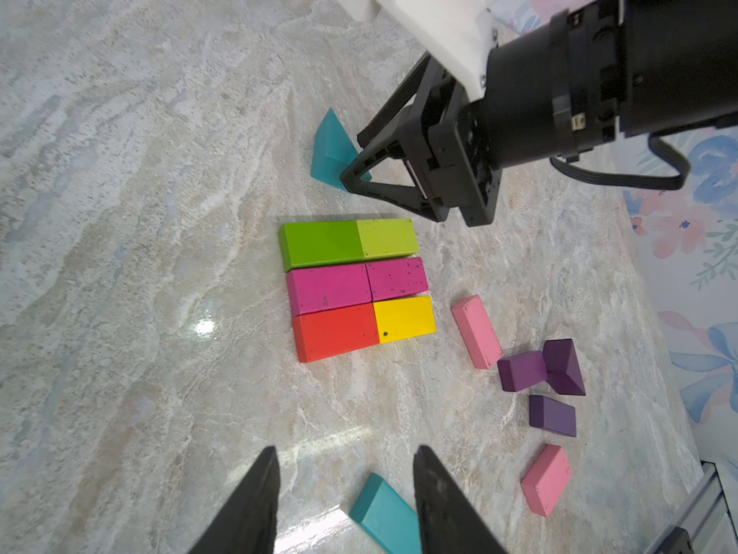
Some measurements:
the teal flat block seen at (384, 513) horizontal side vs hand: right
the teal wedge seen at (330, 149) L-R distance from jaws: 0.5 inches to the left
the teal flat block seen at (384, 513) above/below tool axis (wrist cam): 5.2 inches down
